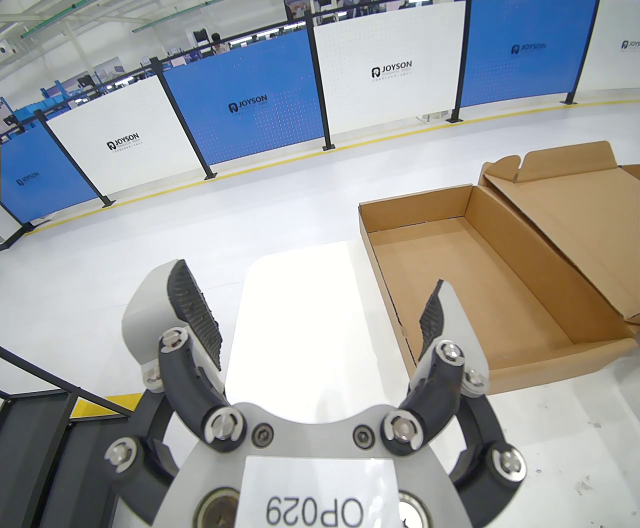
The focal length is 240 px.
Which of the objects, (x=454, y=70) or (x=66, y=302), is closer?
(x=66, y=302)

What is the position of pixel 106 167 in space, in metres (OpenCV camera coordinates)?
(-2.075, -1.033, 2.335)

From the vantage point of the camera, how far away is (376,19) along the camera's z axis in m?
1.794

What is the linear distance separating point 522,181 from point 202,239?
72.18 inches

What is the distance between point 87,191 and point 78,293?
149.2 centimetres

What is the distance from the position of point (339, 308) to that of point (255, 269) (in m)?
0.176

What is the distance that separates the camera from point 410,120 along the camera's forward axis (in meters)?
2.432

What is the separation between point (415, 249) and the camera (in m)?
0.407

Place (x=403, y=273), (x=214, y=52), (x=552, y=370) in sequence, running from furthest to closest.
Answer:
1. (x=214, y=52)
2. (x=403, y=273)
3. (x=552, y=370)

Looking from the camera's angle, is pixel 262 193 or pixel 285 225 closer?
pixel 285 225

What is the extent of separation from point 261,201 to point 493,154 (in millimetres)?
1919

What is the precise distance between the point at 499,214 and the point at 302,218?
4.724 ft

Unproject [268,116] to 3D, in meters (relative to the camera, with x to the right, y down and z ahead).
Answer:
(-0.377, -1.437, 2.233)

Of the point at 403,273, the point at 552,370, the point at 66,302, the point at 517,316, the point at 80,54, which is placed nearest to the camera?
the point at 552,370

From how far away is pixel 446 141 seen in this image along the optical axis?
213.2 centimetres

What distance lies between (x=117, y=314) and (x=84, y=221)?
171.6cm

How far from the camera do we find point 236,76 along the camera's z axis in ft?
6.521

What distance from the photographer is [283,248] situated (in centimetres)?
156.5

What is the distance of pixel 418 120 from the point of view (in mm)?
2447

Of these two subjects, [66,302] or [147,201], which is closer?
[66,302]

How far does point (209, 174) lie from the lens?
248.7 cm

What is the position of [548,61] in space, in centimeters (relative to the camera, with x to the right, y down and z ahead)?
(235.7, -202.6, 202.9)

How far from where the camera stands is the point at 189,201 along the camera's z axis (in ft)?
7.392
